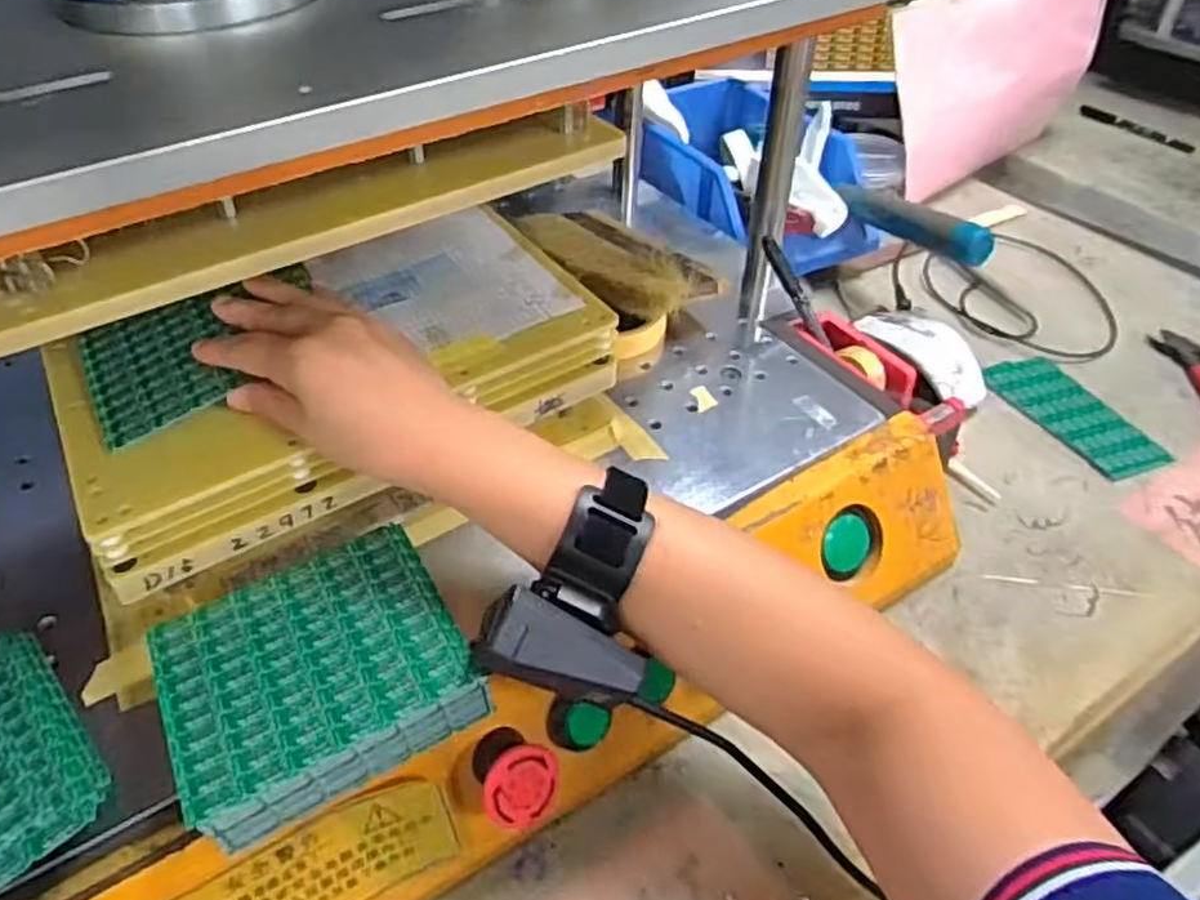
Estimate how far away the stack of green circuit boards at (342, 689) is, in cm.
39.2
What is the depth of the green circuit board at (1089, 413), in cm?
65.1
